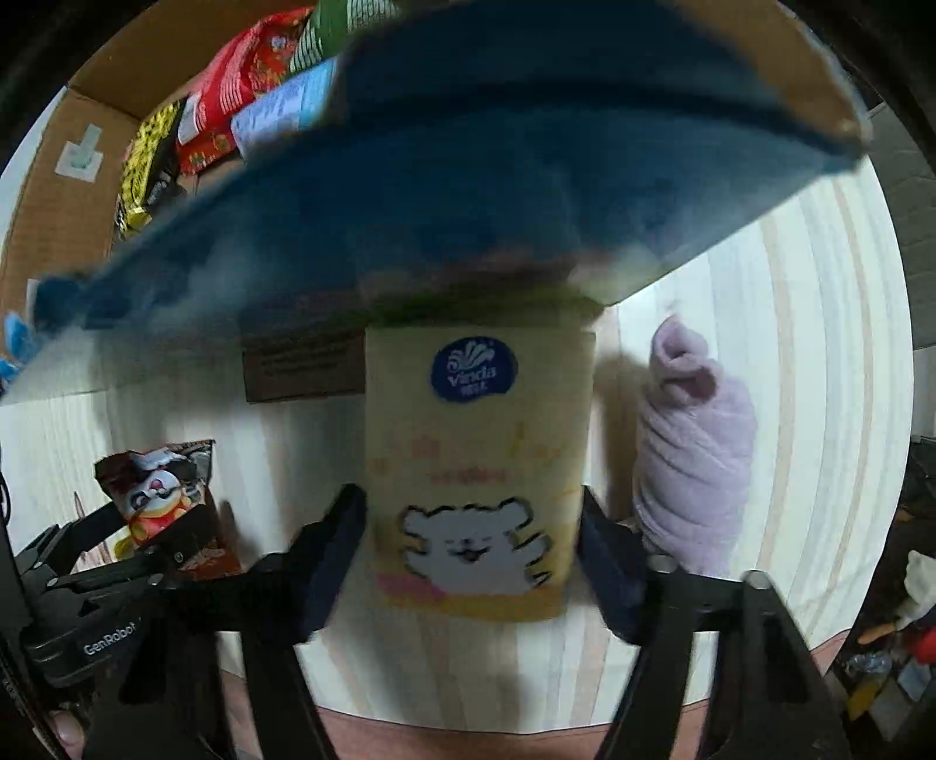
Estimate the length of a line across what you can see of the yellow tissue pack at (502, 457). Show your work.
Real size ≈ 6.3 cm
Edge pixels: (364, 444), (584, 465)
Apparent size = √((584 − 364)² + (465 − 444)²) = 221 px
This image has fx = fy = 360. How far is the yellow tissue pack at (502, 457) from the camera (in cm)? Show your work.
Distance from the camera = focal length × real size / apparent size = 360 × 6.3 / 221 = 10.3 cm
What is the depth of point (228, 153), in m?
0.134
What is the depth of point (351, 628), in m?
0.157
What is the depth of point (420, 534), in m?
0.102
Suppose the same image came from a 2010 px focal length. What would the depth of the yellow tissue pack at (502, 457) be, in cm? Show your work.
Distance from the camera = focal length × real size / apparent size = 2010 × 6.3 / 221 = 57.3 cm
